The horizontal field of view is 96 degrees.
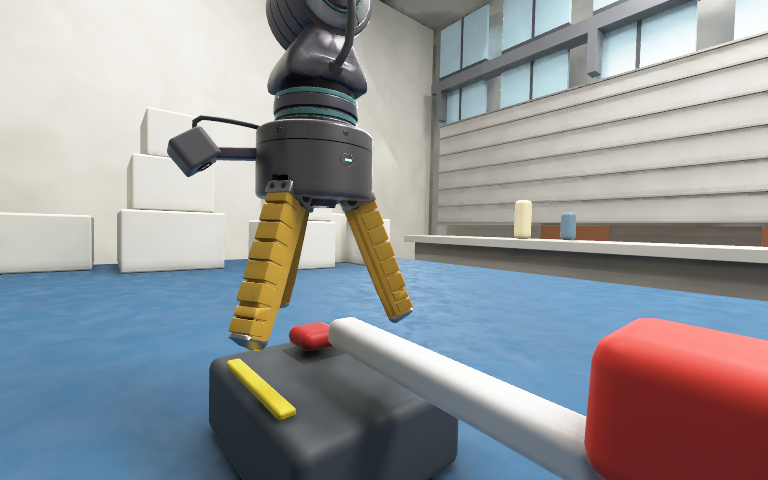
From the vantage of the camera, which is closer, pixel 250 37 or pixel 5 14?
pixel 5 14

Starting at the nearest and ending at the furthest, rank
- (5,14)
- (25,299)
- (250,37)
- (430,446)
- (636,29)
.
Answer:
(430,446), (25,299), (5,14), (636,29), (250,37)

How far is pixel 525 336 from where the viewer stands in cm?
51.2

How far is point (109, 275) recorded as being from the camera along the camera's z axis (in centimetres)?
102.5

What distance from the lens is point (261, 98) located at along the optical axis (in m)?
2.639

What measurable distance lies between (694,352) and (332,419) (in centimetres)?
15.5

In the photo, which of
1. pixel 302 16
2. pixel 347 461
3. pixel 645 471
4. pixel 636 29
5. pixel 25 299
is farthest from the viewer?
pixel 636 29

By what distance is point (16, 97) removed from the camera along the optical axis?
1.833 meters

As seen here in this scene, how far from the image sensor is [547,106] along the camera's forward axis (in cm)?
262.5

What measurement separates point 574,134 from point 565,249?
57.25 inches

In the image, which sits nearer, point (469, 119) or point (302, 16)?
point (302, 16)

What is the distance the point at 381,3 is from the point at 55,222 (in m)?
3.256

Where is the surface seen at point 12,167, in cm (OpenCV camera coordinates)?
(-198.1, -38.7, 183.3)

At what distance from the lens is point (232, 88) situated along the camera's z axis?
8.222 ft

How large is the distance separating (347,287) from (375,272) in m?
0.650

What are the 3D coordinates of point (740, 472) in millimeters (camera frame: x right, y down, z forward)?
(76, 50, 74)

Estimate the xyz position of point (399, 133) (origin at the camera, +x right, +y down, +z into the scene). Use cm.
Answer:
(15.6, -107.2, 346.1)

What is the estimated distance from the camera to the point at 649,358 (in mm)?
88

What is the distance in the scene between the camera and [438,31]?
3788 millimetres

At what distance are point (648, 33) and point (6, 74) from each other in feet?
12.173

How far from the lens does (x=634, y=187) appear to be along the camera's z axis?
2.194 metres

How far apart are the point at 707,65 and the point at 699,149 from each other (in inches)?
18.30

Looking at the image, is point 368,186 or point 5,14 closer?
point 368,186
